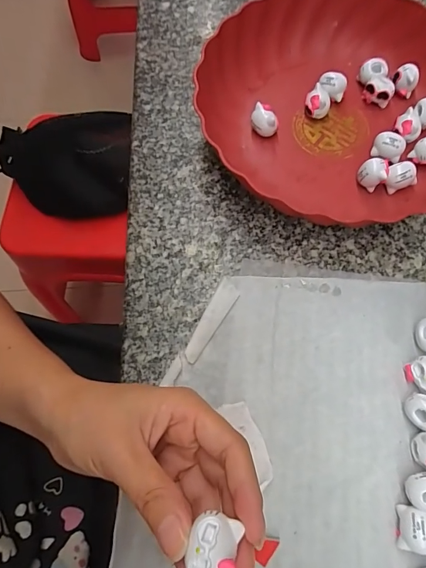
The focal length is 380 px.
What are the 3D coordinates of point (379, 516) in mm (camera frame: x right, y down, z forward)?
(108, 151, 236)

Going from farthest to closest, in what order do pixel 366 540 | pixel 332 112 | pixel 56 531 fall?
pixel 332 112 → pixel 56 531 → pixel 366 540

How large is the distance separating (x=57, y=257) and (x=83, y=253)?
4.1cm

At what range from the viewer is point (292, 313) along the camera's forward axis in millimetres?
286

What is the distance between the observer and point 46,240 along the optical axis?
63.0 cm

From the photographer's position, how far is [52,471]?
0.311 metres

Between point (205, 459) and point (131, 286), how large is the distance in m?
0.156

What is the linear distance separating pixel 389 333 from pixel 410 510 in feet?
0.382

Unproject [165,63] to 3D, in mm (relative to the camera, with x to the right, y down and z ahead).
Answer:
(-47, -222, 394)

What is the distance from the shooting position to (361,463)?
0.249 m

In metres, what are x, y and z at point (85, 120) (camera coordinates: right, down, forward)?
(-0.185, -0.238, 0.575)

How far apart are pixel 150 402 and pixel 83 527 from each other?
7.06 inches

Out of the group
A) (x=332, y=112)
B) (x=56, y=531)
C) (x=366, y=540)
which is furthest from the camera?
(x=332, y=112)

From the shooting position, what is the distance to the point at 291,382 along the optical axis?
0.268 meters

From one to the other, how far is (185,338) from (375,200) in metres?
0.201

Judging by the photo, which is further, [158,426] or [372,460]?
[372,460]

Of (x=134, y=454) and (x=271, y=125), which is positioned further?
(x=271, y=125)

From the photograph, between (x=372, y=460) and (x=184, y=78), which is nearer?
(x=372, y=460)

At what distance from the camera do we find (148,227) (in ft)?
1.060

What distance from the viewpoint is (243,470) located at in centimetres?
16.6

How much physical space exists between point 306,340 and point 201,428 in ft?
0.412

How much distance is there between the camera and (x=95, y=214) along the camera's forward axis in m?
0.637

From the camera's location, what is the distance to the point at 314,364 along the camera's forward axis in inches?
10.76
